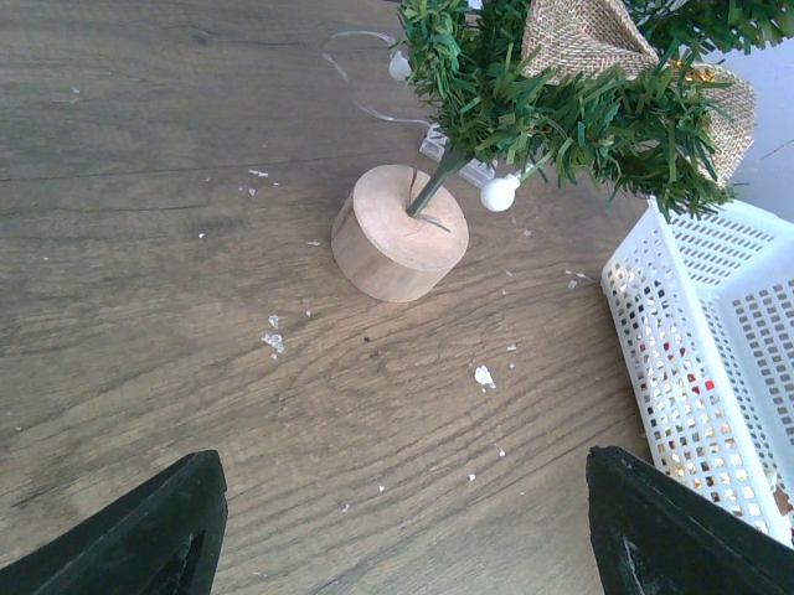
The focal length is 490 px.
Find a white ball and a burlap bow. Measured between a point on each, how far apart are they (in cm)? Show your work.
White ball: at (498, 195), depth ≈ 21.9 cm
Burlap bow: at (579, 36), depth ≈ 15.5 cm
Difference across the image ≈ 4.0 cm
Depth difference = 21.9 − 15.5 = 6.4 cm
Distance = √(difference across the image² + depth difference²) = √(4.0² + 6.4²) = 7.5 cm
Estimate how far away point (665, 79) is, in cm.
15.7
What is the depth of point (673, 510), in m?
0.066
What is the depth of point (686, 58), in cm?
17.1
